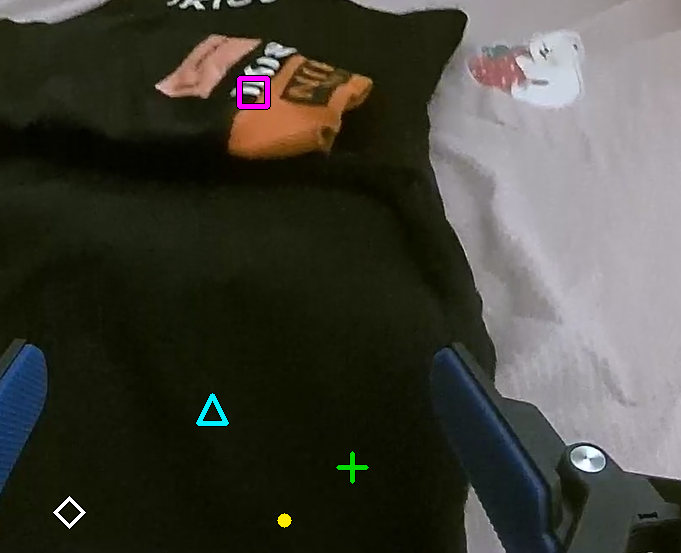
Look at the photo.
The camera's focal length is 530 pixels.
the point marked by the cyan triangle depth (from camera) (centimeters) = 16.1
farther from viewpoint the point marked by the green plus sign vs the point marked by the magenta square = point marked by the magenta square
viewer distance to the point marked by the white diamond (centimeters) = 14.4
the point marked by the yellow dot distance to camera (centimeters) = 14.3
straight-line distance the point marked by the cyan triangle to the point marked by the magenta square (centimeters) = 18.6
